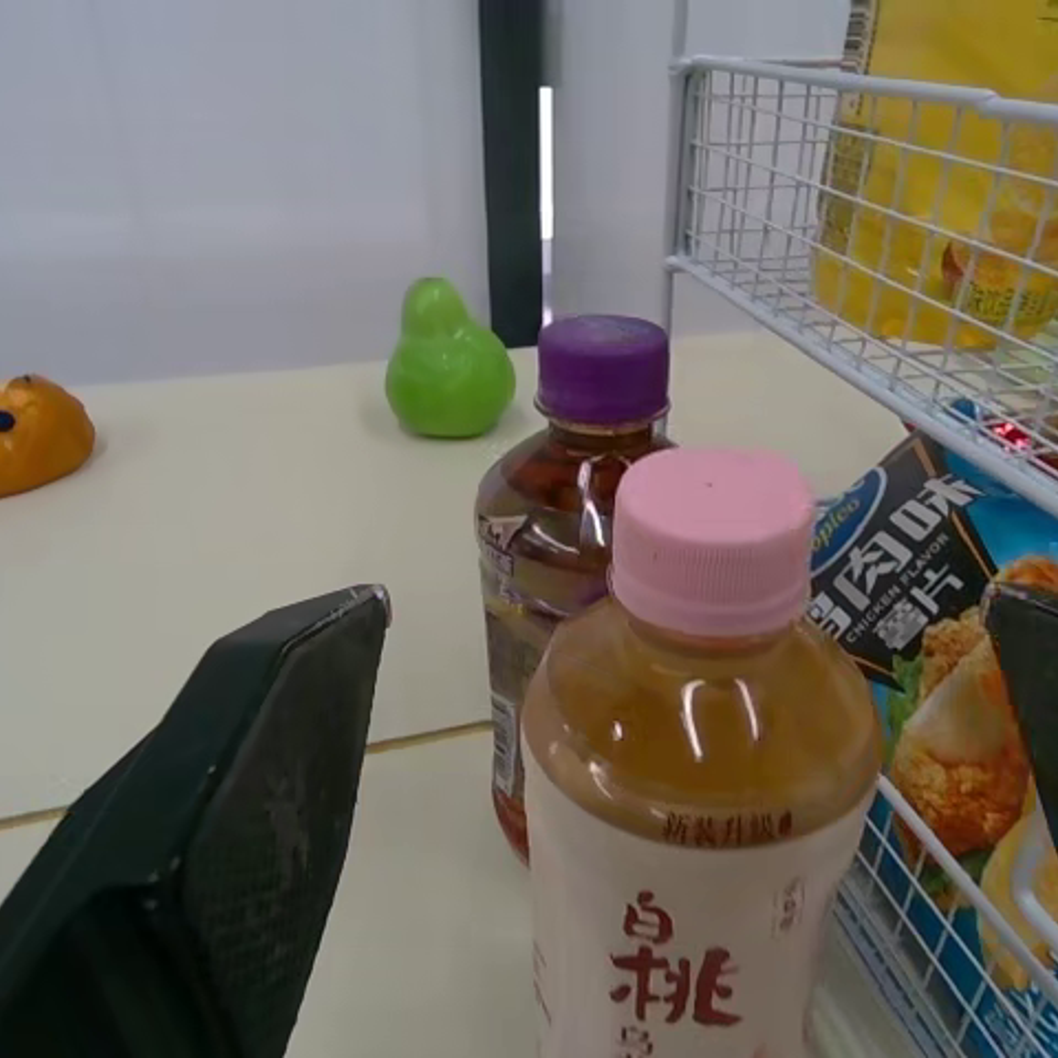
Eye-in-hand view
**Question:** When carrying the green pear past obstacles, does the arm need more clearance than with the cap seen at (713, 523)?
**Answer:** yes

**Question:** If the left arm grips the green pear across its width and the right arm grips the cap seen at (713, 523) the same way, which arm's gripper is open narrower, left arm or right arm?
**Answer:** right arm

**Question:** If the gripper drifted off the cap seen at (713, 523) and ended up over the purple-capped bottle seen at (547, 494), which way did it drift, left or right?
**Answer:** left

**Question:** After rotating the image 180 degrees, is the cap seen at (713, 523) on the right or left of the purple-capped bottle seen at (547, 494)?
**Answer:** left

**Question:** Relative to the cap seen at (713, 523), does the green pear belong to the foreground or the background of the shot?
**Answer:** the background

